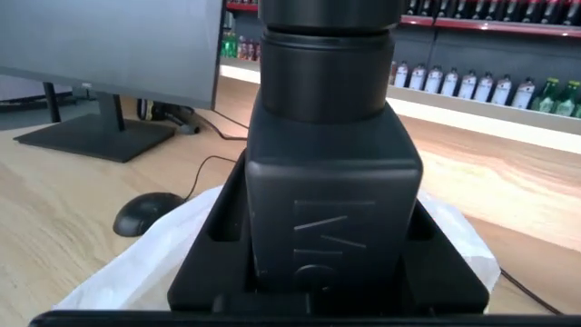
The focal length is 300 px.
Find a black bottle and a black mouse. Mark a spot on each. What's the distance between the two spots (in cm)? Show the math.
Black bottle: pixel (572, 16), depth ≈ 136.4 cm
Black mouse: pixel (150, 205), depth ≈ 35.1 cm
Difference in the image plane ≈ 165.7 cm
Depth difference = 136.4 - 35.1 = 101.3 cm
Straight-line distance = sqrt(difference in the image plane^2 + depth difference^2) = sqrt(165.7^2 + 101.3^2) = 194.2 cm
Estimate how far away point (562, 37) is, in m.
1.506
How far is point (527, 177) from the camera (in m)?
0.400
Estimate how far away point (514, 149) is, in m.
0.396
